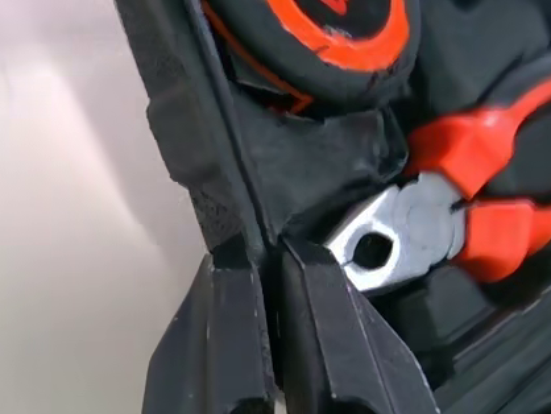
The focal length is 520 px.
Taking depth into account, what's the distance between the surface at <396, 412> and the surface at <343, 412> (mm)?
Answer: 6
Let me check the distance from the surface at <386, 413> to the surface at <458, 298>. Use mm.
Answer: 68
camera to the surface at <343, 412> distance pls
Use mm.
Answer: 62
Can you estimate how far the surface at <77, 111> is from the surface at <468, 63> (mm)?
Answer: 120
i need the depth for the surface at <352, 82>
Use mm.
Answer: 104
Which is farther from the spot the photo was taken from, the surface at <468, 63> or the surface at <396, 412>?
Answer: surface at <468, 63>
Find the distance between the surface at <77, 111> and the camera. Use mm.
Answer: 170
